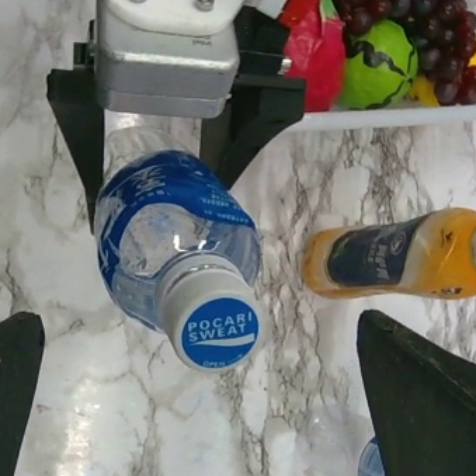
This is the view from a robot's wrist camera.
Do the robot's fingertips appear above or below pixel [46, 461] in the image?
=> In the image, the robot's fingertips are above pixel [46, 461].
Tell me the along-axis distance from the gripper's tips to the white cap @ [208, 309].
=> The white cap @ [208, 309]: 1.1cm.
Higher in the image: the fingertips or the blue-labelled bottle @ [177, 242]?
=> In the image, the blue-labelled bottle @ [177, 242] appears higher than the fingertips.
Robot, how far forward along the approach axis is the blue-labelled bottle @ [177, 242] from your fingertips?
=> 4.7cm along the approach axis.
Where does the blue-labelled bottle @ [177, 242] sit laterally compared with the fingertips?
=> Approximately 0.8cm left.
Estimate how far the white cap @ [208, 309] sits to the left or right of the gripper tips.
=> About 0.3cm right, I think.
